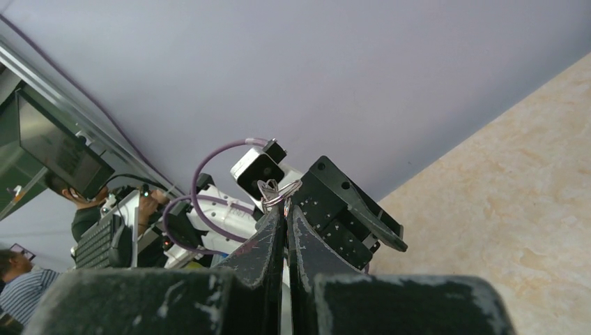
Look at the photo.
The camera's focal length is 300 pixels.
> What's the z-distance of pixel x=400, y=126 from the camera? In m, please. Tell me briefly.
From the lens, pixel x=400, y=126 is about 0.728 meters away.
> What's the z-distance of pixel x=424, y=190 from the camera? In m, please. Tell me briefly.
From the lens, pixel x=424, y=190 is about 0.672 meters away.
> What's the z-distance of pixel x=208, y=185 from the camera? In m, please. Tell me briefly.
From the lens, pixel x=208, y=185 is about 0.507 meters away.
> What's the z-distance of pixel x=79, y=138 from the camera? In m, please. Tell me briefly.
From the lens, pixel x=79, y=138 is about 0.632 meters away.
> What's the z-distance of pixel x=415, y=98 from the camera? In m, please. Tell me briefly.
From the lens, pixel x=415, y=98 is about 0.700 meters away.
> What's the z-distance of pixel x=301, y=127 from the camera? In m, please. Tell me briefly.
From the lens, pixel x=301, y=127 is about 0.722 meters away.
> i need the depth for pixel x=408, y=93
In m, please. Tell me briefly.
The camera depth at pixel x=408, y=93 is 0.695 meters.
